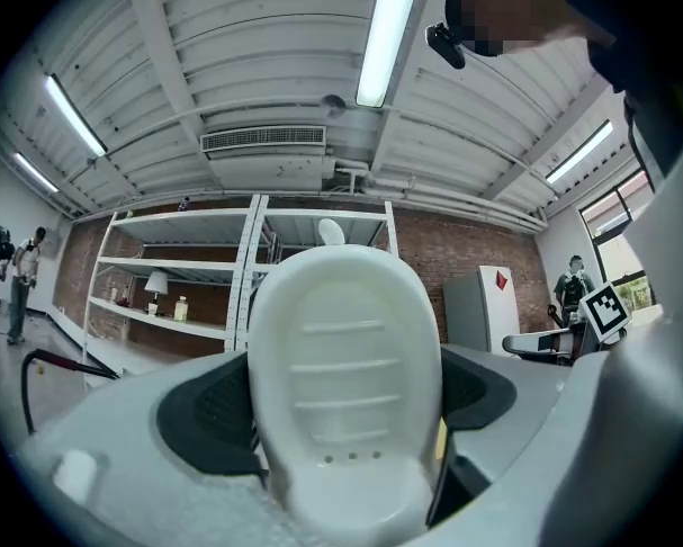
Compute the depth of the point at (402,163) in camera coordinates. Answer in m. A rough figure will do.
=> about 1.7m
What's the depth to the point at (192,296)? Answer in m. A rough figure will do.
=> about 1.4m
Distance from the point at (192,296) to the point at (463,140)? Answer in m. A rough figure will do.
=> about 3.2m
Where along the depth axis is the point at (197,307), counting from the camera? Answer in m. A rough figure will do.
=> about 1.4m
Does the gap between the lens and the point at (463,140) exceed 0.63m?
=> yep
